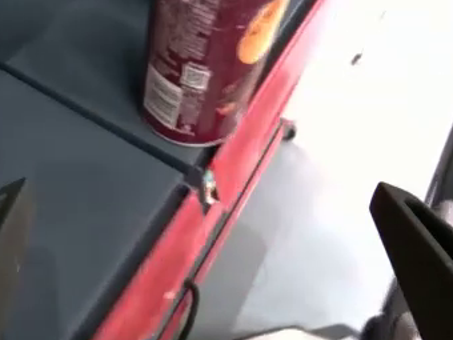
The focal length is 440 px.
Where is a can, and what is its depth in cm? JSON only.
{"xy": [221, 6], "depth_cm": 18.7}
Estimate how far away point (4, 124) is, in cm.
25.8
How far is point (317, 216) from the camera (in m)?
1.377
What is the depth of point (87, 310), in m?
0.214
